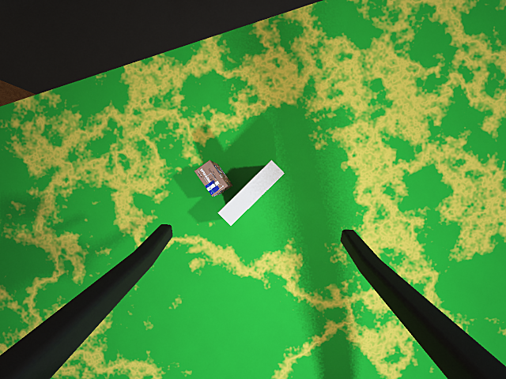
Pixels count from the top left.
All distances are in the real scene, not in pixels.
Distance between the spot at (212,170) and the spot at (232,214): 7.9 centimetres
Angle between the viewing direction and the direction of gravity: 2 deg
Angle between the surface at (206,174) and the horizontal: 0 deg
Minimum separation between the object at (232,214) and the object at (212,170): 2.0 centimetres
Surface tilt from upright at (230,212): 90 deg
